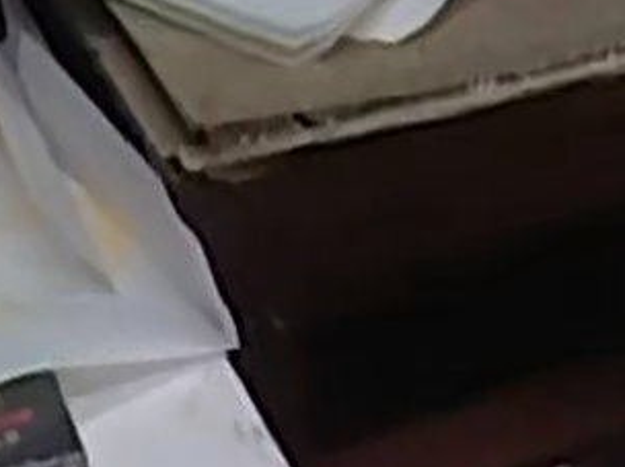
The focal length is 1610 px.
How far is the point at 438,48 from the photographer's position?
63.0cm

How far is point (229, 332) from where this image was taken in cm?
63.6

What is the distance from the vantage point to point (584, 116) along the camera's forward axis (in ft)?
2.119

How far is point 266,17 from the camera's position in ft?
2.054

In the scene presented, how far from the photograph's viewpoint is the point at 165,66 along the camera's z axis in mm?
618

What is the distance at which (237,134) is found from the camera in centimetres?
58.8

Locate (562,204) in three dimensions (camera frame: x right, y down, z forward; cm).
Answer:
(10.8, -1.3, 70.1)

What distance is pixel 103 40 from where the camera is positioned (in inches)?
26.18

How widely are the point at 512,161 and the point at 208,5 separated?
14.0 cm

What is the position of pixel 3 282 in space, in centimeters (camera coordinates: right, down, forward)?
(-12.4, 2.0, 64.3)

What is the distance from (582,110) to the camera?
643 mm

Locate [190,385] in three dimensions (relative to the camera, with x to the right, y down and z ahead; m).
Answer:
(-0.047, 0.058, 0.614)

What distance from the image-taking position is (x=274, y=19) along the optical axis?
2.049 ft

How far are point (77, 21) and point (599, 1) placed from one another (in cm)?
22.4

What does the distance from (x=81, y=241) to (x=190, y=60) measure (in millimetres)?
110

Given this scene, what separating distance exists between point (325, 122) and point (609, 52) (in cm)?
12.1

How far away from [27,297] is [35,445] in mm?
78
